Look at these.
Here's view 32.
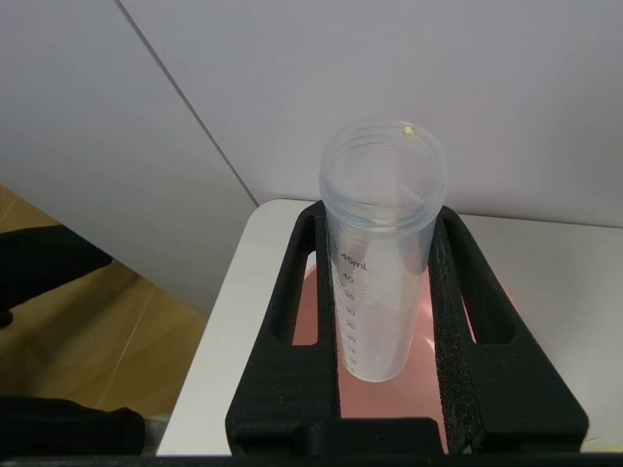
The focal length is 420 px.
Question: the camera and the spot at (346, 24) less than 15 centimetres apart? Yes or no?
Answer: no

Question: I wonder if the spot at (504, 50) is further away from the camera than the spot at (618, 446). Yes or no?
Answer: no

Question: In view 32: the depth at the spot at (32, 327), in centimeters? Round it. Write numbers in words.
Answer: one hundred forty-nine centimetres

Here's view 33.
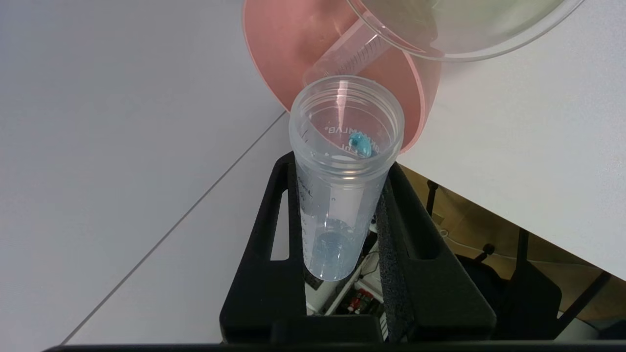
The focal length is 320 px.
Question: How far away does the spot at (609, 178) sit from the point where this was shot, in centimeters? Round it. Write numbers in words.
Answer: twenty-three centimetres

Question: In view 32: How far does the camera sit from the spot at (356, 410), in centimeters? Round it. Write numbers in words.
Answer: twenty-nine centimetres

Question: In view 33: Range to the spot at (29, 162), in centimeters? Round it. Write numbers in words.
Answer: twenty-two centimetres

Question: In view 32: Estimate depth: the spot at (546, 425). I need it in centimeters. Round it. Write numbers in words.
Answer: six centimetres

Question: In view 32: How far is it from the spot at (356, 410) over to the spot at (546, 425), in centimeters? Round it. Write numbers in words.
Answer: twenty-five centimetres

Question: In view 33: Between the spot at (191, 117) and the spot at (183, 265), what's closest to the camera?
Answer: the spot at (191, 117)

